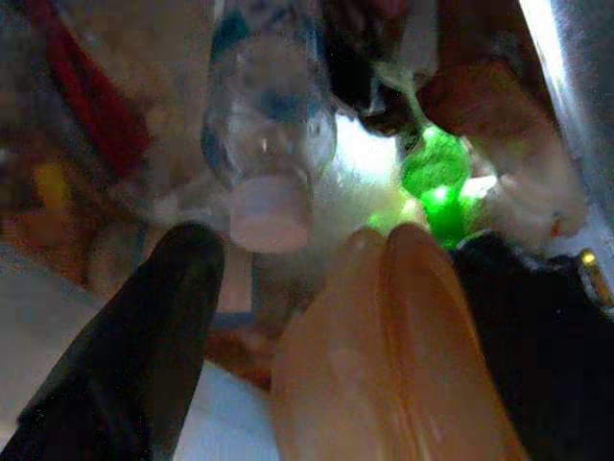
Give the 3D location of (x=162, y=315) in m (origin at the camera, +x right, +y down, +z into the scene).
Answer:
(-0.025, 0.015, 0.067)

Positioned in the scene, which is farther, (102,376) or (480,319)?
(480,319)

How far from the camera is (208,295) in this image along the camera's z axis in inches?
3.46

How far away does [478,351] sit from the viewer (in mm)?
83

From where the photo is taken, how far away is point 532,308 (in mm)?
68

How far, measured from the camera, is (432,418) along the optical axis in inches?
3.44

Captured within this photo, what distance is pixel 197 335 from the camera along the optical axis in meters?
0.081

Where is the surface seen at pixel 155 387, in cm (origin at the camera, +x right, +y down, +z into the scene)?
(-2.5, 2.6, 6.3)

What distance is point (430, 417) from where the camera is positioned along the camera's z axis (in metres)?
0.088

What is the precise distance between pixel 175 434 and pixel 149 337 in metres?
0.023

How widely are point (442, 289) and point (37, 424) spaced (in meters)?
0.079

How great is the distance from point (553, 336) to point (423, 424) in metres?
0.040

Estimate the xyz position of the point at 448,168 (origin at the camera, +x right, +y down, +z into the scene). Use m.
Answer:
(0.148, -0.065, 0.420)

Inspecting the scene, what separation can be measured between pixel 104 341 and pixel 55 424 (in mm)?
12

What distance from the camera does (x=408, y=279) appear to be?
98 mm

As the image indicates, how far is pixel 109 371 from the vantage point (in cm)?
5.8

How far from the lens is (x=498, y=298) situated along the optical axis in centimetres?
7.6
